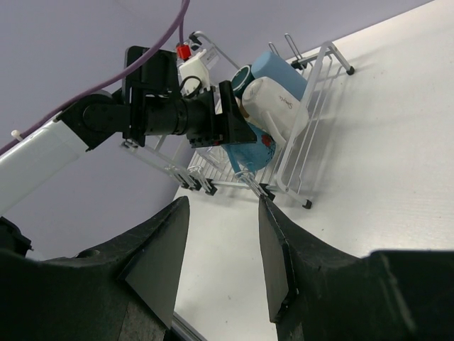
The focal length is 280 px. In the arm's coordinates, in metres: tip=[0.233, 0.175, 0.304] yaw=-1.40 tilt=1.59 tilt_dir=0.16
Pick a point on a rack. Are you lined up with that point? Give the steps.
Rack: at (277, 179)
Going straight down, the gripper lands at: (423, 311)
Offset right in the image ≈ -0.105 m
Offset up in the image ≈ 0.192 m
Image right, in the arm's axes = (cos(yaw), sin(yaw)) = (cos(-1.40), sin(-1.40)) = (0.170, -0.985)
Image up, in the arm's axes = (-sin(yaw), cos(yaw)) = (0.985, 0.170)
Move = offset right * image right + offset up * image up = -0.105 * (0.170, -0.985) + 0.192 * (0.985, 0.170) = (0.171, 0.136) m
Goal = tip + move = (0.233, 0.175) + (0.171, 0.136) = (0.404, 0.311) m
Length of the move = sqrt(0.171^2 + 0.136^2) = 0.218 m
Lined up (within 0.02 m)? 0.218 >= 0.02, so no
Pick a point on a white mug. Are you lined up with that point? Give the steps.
White mug: at (272, 106)
Going straight down, the gripper lands at: (423, 311)
Offset right in the image ≈ -0.069 m
Offset up in the image ≈ 0.309 m
Image right, in the arm's axes = (cos(yaw), sin(yaw)) = (cos(-1.40), sin(-1.40)) = (0.170, -0.985)
Image up, in the arm's axes = (-sin(yaw), cos(yaw)) = (0.985, 0.170)
Move = offset right * image right + offset up * image up = -0.069 * (0.170, -0.985) + 0.309 * (0.985, 0.170) = (0.293, 0.120) m
Goal = tip + move = (0.233, 0.175) + (0.293, 0.120) = (0.526, 0.295) m
Length of the move = sqrt(0.293^2 + 0.120^2) = 0.317 m
Lined up (within 0.02 m)? 0.317 >= 0.02, so no
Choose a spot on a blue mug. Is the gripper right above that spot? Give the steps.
Blue mug: at (256, 155)
Going straight down, the gripper lands at: (423, 311)
Offset right in the image ≈ -0.151 m
Offset up in the image ≈ 0.281 m
Image right, in the arm's axes = (cos(yaw), sin(yaw)) = (cos(-1.40), sin(-1.40)) = (0.170, -0.985)
Image up, in the arm's axes = (-sin(yaw), cos(yaw)) = (0.985, 0.170)
Move = offset right * image right + offset up * image up = -0.151 * (0.170, -0.985) + 0.281 * (0.985, 0.170) = (0.251, 0.197) m
Goal = tip + move = (0.233, 0.175) + (0.251, 0.197) = (0.484, 0.372) m
Length of the move = sqrt(0.251^2 + 0.197^2) = 0.319 m
Lined up (within 0.02 m)? 0.319 >= 0.02, so no
